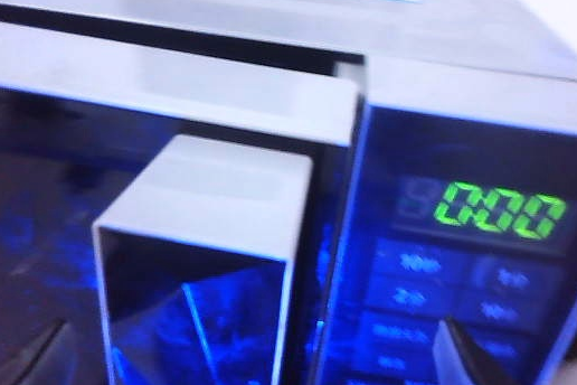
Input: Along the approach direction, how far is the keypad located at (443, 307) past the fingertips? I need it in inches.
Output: 1.9 in
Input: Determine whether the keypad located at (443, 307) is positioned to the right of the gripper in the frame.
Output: yes
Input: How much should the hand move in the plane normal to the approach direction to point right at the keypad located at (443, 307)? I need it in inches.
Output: right by 2.1 in and down by 2.1 in
